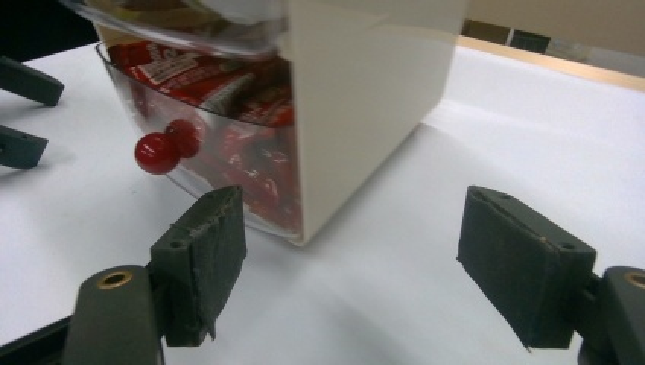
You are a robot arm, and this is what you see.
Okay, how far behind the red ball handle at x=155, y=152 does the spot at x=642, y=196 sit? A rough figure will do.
Taking the red ball handle at x=155, y=152 as the reference, the spot at x=642, y=196 is farther away by 6 cm.

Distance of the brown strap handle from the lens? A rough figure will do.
I don't see any brown strap handle in this image.

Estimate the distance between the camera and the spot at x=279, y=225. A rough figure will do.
The spot at x=279, y=225 has a depth from the camera of 14 cm.

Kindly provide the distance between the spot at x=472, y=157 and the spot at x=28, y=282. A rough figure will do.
A straight line from the spot at x=472, y=157 to the spot at x=28, y=282 would be 26 cm long.

